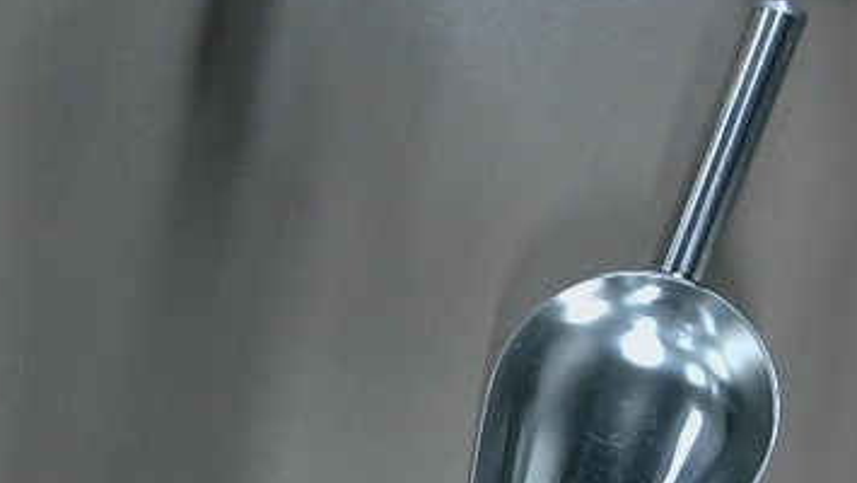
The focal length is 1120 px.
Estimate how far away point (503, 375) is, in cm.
37.9
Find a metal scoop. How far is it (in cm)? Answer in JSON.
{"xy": [633, 402], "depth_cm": 38.2}
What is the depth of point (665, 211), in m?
0.412
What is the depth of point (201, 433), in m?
0.402
